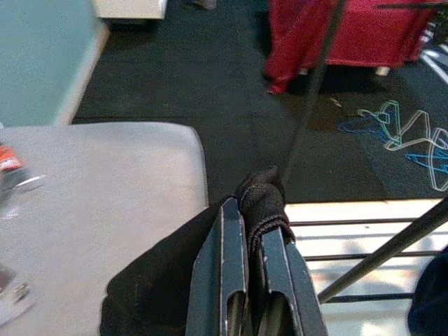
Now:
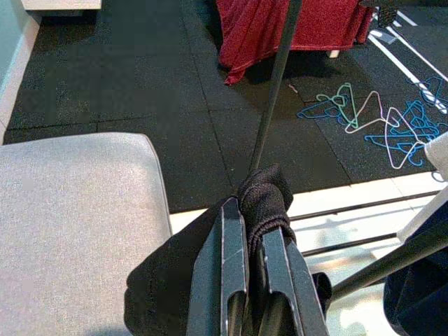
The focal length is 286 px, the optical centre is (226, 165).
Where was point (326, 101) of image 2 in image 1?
[369, 117]
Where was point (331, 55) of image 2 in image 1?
[380, 72]
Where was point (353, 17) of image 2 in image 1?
[405, 34]
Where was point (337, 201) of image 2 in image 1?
[370, 214]
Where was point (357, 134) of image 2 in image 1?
[399, 151]
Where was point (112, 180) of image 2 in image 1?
[158, 162]
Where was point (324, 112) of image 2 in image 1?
[366, 127]
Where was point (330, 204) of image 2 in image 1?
[362, 215]
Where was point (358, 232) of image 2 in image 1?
hidden
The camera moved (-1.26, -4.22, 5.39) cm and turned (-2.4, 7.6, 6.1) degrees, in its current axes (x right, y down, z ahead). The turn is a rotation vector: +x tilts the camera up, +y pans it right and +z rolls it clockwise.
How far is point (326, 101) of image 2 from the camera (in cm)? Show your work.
Same point in image 1: (369, 117)
Lens distortion: small
Without the rotation = (369, 117) rotated by (2.4, -7.6, -6.1) degrees = (319, 95)
Disparity in x = 319 − 326 = -7 px, too small to triangulate
Depth by eye ≈ 134.9 cm
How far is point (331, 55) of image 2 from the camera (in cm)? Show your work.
Same point in image 1: (380, 72)
Lens distortion: small
Without the rotation = (380, 72) rotated by (2.4, -7.6, -6.1) degrees = (325, 51)
Disparity in x = 325 − 331 = -6 px, too small to triangulate
Depth by eye ≈ 156.4 cm
